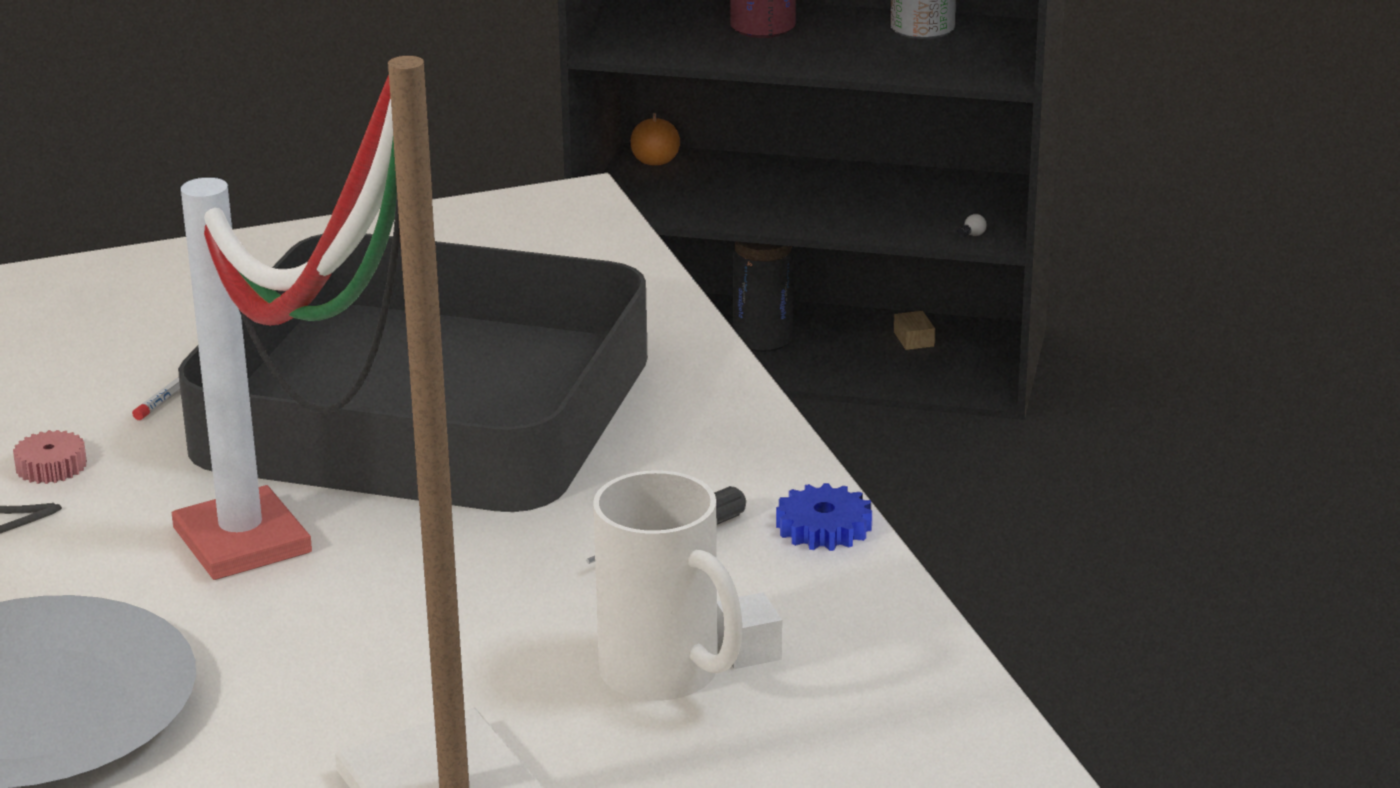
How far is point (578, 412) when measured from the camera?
1.71 meters

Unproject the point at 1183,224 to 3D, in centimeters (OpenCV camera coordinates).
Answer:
(64.9, -22.8, 360.8)

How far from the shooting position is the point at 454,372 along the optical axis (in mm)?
1838

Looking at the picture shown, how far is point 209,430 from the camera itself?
160.7 cm

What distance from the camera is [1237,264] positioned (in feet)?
11.48

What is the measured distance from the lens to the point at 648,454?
1742mm

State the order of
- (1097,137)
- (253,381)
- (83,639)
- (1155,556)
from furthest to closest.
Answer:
(1097,137)
(1155,556)
(253,381)
(83,639)

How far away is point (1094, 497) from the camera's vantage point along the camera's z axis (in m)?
2.98

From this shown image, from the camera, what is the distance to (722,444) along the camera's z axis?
1753mm

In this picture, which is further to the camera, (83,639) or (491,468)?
(491,468)

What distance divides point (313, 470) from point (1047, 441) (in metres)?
1.53

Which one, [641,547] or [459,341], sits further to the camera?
[459,341]

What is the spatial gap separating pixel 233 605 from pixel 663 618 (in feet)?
0.92

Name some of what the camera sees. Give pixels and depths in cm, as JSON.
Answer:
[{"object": "block", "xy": [755, 631], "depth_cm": 151.9}, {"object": "mug", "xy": [661, 586], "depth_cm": 146.4}]

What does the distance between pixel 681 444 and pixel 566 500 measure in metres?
0.10

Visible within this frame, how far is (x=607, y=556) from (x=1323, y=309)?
2.10 m

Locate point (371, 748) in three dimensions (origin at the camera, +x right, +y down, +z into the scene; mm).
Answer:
(-176, 190, 1438)

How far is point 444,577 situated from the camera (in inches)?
52.59
